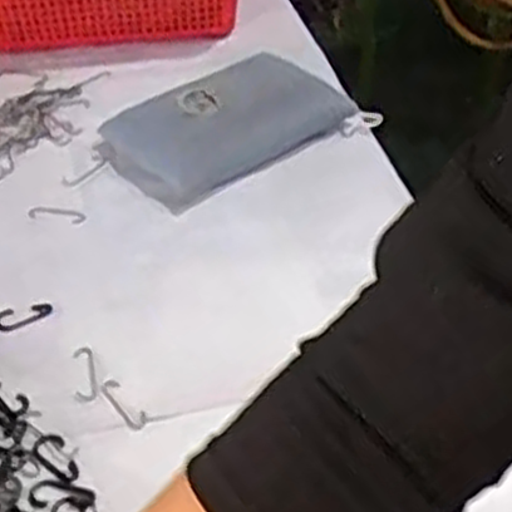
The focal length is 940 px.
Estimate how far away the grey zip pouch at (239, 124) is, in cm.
71.1
